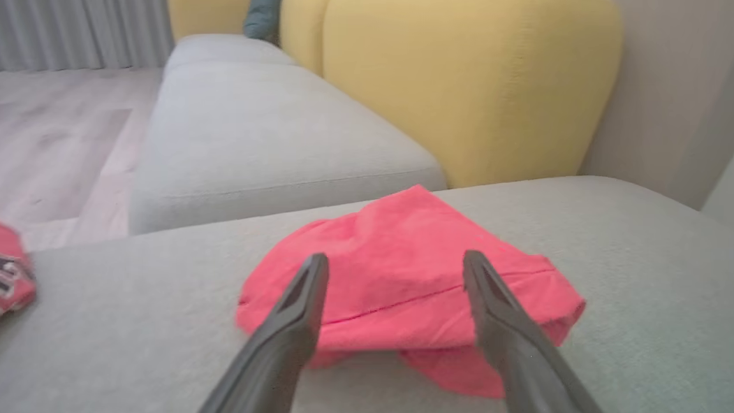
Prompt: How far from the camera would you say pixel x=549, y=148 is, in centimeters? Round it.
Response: around 68 centimetres

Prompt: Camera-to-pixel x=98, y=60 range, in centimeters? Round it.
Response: around 304 centimetres

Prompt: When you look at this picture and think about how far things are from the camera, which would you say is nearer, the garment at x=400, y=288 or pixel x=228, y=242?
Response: the garment at x=400, y=288

